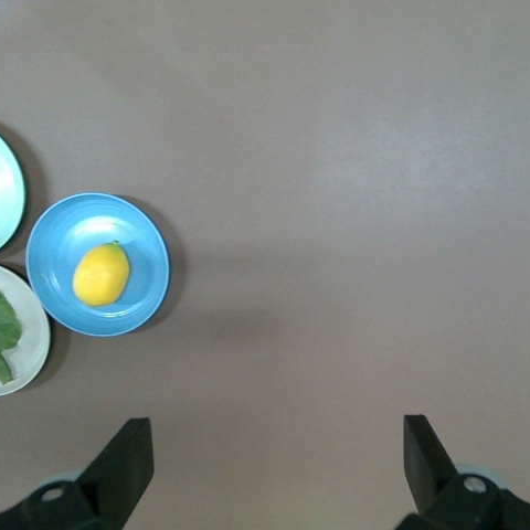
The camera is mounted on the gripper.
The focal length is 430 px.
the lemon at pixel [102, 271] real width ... 3 in
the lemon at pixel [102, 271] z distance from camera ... 22 in
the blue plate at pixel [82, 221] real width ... 8 in
